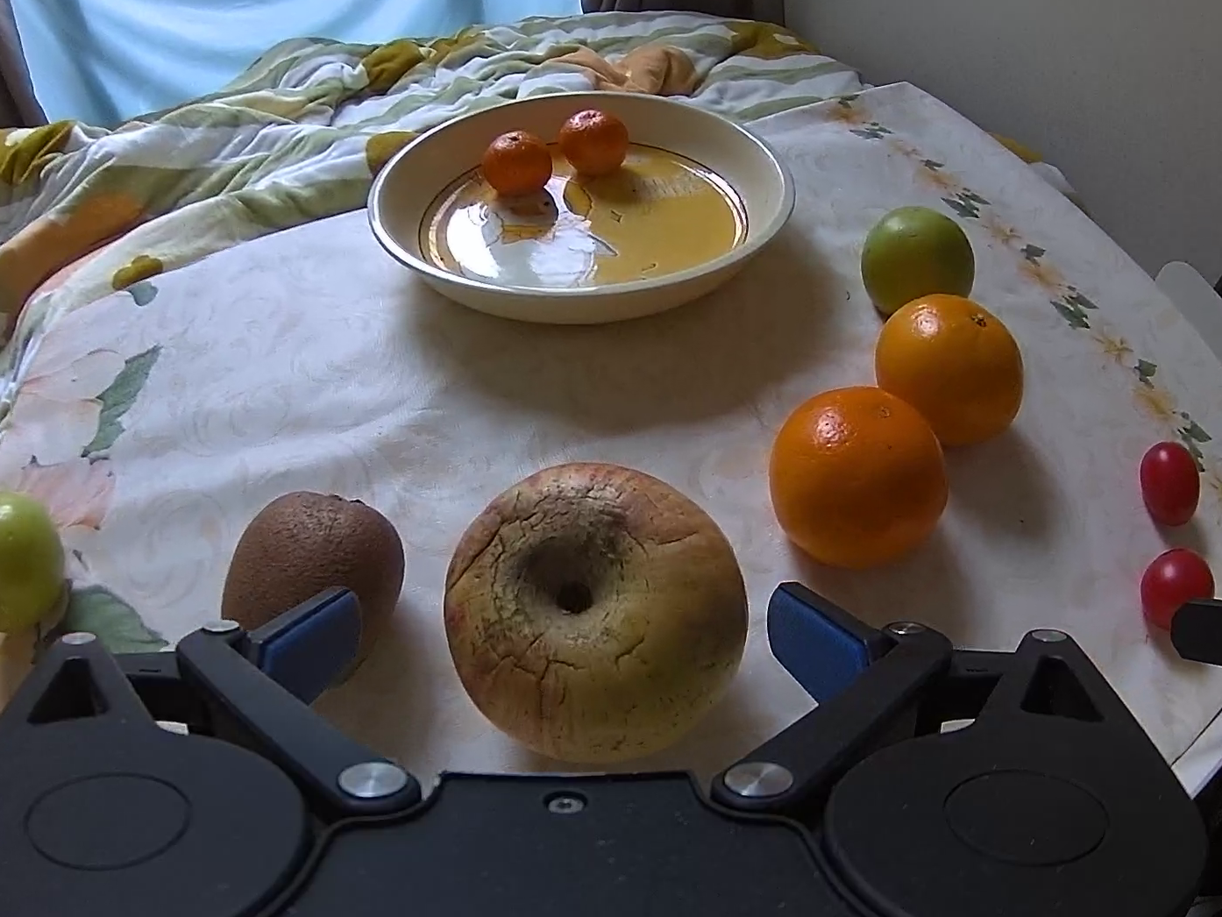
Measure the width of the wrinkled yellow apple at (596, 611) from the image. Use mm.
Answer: Approx. 66 millimetres.
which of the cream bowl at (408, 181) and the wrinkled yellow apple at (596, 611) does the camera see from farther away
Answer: The cream bowl.
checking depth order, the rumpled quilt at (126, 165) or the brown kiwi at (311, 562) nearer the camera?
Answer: The brown kiwi.
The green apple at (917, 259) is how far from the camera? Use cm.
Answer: Approx. 23.4 centimetres.
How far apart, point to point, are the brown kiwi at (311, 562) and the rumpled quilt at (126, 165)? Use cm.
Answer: Approx. 82.7 centimetres.
